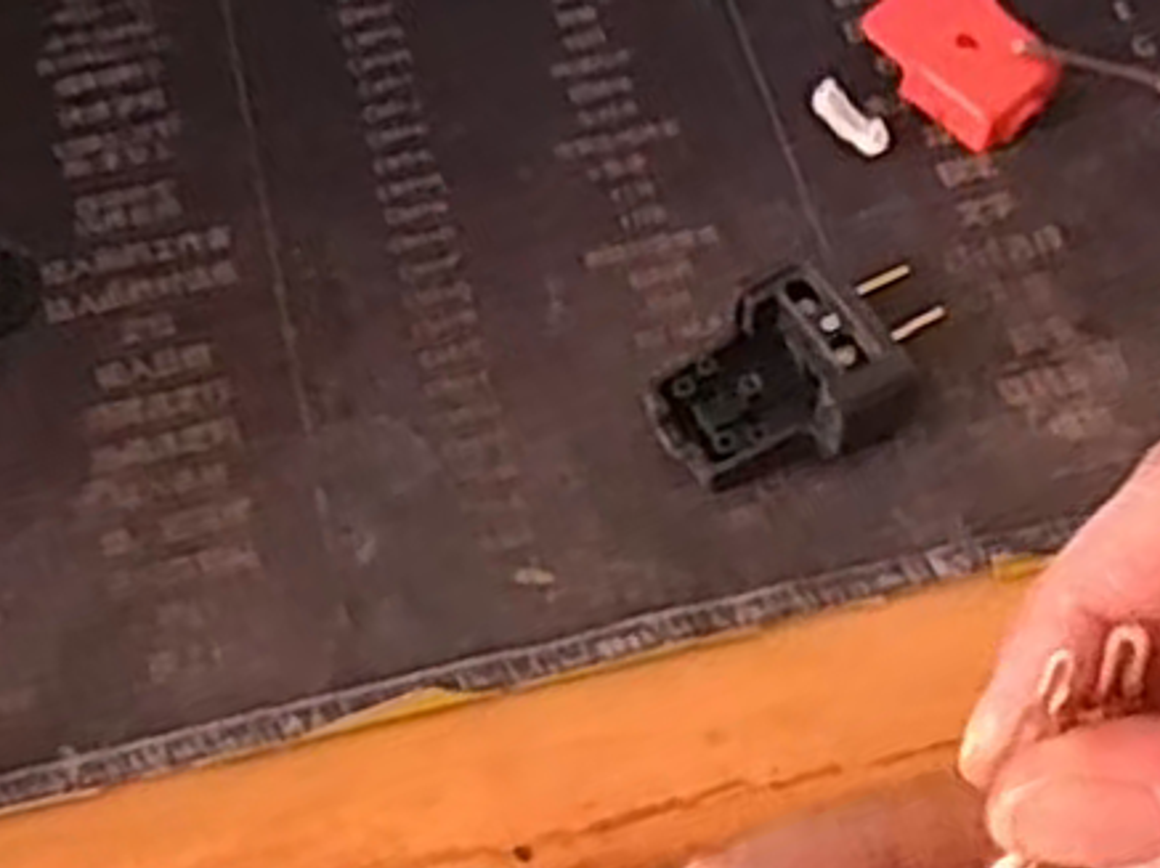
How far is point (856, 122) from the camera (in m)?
0.39
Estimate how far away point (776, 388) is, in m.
0.34
